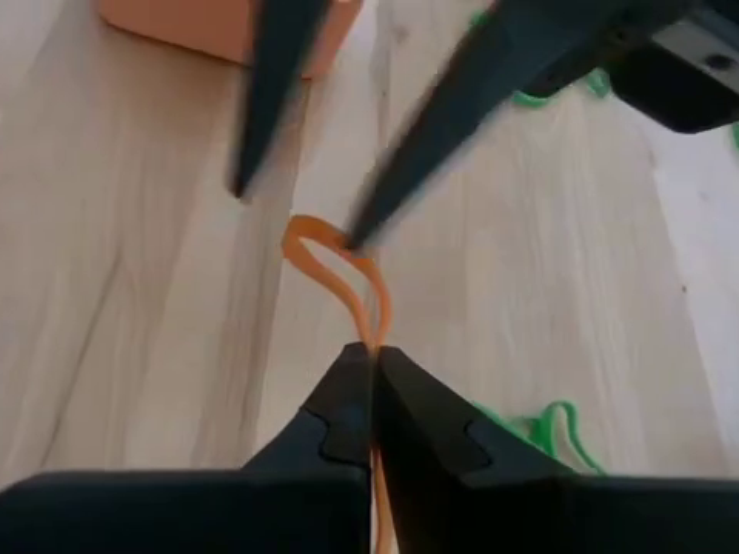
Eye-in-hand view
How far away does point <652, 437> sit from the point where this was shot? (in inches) About 10.0 inches
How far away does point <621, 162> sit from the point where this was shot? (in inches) About 13.5 inches
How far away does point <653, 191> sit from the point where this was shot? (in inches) About 13.3 inches
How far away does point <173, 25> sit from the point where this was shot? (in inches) About 9.7 inches
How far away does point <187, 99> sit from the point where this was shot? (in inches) About 10.0 inches
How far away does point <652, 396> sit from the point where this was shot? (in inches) About 10.4 inches
